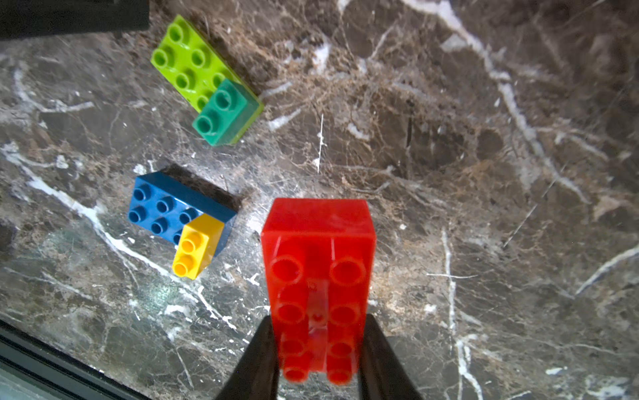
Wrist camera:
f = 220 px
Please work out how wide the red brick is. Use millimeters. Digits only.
31
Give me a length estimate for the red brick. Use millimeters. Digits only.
64
